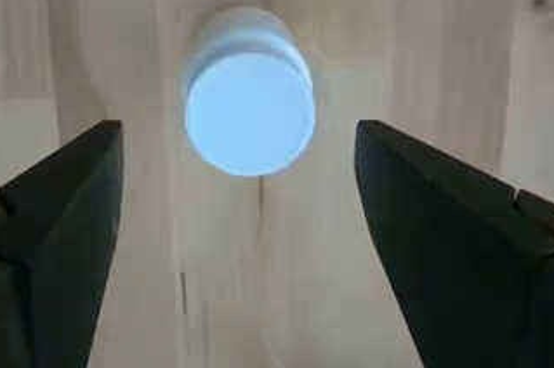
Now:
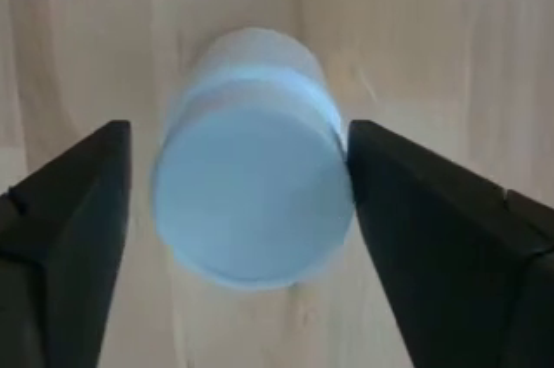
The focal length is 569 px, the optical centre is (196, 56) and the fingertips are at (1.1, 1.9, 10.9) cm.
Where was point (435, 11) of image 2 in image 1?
out of view
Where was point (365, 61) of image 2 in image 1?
[319, 31]
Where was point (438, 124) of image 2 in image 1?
[371, 79]
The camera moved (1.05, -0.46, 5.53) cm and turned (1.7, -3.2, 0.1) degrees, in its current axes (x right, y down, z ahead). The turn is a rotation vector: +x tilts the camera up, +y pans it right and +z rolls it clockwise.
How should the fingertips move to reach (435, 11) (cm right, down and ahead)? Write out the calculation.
Same point in image 1: out of view, so can't triangulate
Estimated depth ~ 16.2 cm
Right of the camera = (x - centre x) * depth / focal length = (435 - 196) * 16.2 / 569 = 6.8 cm
Down from the camera = (y - centre y) * depth / focal length = (11 - 56) * 16.2 / 569 = -1.3 cm
Offset = (right, down, depth) - fingertips = (6.8, -1.3, 16.2) - (1.1, 1.9, 10.9) = (5.7, -3.2, 5.3) cm
Is that point where the fingertips would close? no
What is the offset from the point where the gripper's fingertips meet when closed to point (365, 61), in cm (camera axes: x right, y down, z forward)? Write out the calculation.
Same point in image 1: (319, 31)
Lens distortion: small, but there's too little parallax to triangulate reliably
Estimated depth ~ 16.8 cm
Right of the camera = (x - centre x) * depth / focal length = (365 - 196) * 16.8 / 569 = 5.0 cm
Down from the camera = (y - centre y) * depth / focal length = (61 - 56) * 16.8 / 569 = 0.1 cm
Offset = (right, down, depth) - fingertips = (5.0, 0.1, 16.8) - (1.1, 1.9, 10.9) = (3.9, -1.8, 5.9) cm
Is that point where the fingertips would close? no
